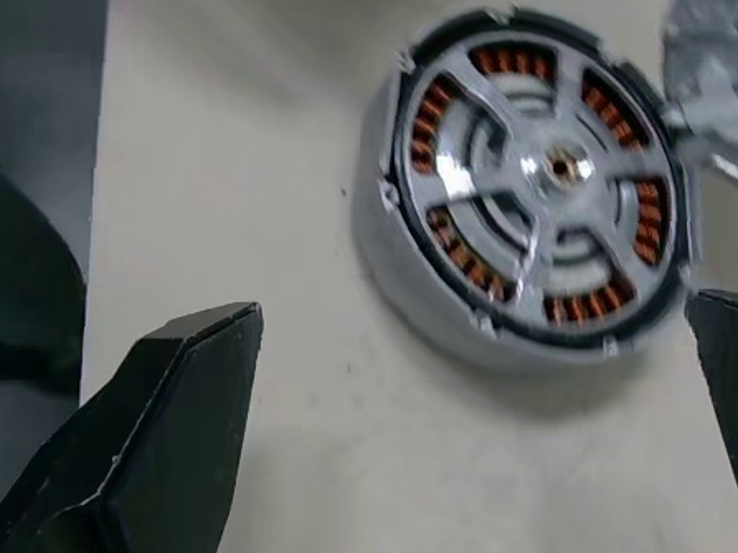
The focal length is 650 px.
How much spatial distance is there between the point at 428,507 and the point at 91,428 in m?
0.107

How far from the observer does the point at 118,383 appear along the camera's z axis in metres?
0.074

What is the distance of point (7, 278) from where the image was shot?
14.51 inches

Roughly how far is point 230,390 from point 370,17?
13.5 cm

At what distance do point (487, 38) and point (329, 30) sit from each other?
0.155 ft

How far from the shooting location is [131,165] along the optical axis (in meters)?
0.155

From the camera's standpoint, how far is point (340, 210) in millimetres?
169

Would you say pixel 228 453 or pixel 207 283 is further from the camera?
pixel 207 283

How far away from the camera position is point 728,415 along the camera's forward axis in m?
0.089

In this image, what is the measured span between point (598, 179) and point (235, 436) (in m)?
0.112

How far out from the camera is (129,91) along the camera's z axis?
0.159m

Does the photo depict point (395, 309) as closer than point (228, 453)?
No

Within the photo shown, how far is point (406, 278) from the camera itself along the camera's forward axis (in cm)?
15.3

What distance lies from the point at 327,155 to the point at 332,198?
12 millimetres

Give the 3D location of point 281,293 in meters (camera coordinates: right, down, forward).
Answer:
(-0.021, 0.004, 0.159)

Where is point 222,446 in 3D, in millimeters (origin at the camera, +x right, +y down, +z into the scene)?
(-18, 22, 84)

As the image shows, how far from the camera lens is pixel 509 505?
16.4 cm

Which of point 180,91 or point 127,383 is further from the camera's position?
point 180,91

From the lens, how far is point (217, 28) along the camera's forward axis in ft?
0.557

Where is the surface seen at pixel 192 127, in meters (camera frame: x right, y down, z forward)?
(-0.043, -0.037, 0.161)

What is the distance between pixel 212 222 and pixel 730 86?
134 mm
